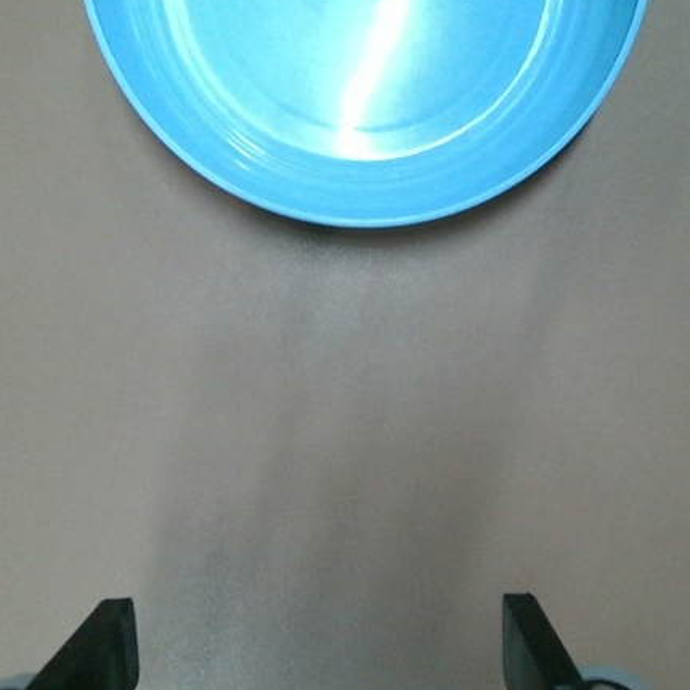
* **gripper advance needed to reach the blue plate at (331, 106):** 89 millimetres
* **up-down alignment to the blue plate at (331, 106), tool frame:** up by 153 millimetres
